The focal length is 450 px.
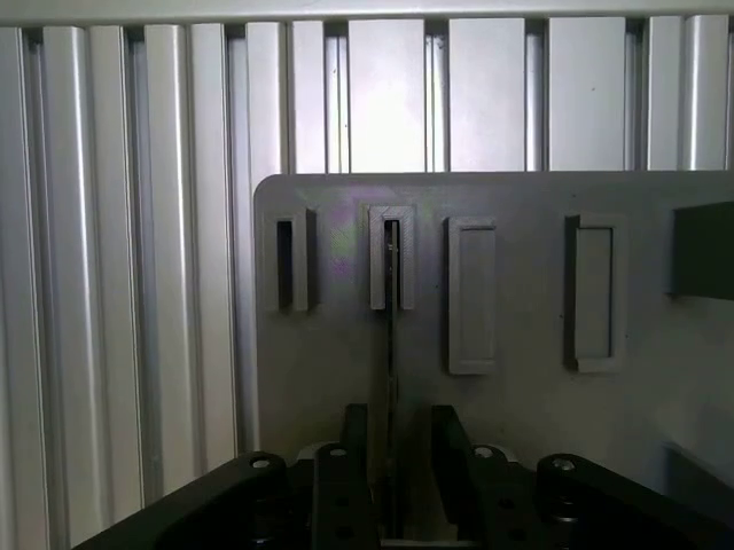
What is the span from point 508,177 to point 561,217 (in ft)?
0.08

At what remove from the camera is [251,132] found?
0.590 ft

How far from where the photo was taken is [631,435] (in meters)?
0.18

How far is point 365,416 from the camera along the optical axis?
0.447 feet

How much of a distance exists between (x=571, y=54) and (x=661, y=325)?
0.11m

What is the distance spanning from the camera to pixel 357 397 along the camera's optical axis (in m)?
0.18

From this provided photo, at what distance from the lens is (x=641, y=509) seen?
0.08 meters

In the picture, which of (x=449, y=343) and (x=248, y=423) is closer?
(x=449, y=343)

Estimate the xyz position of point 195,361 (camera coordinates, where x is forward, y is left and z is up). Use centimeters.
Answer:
(18.4, 7.0, -3.3)

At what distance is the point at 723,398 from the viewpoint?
0.18 m

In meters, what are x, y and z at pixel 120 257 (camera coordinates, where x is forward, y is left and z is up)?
(0.182, 0.100, 0.009)

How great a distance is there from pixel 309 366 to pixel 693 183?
0.17 m

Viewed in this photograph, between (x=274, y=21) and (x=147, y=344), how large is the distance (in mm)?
141

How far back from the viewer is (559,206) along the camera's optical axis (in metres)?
0.17

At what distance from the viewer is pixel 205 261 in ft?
0.60

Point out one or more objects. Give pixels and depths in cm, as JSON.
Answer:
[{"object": "grey fixture plate", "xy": [516, 391], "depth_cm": 17.5}, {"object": "counter", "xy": [139, 287], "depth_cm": 18.5}]
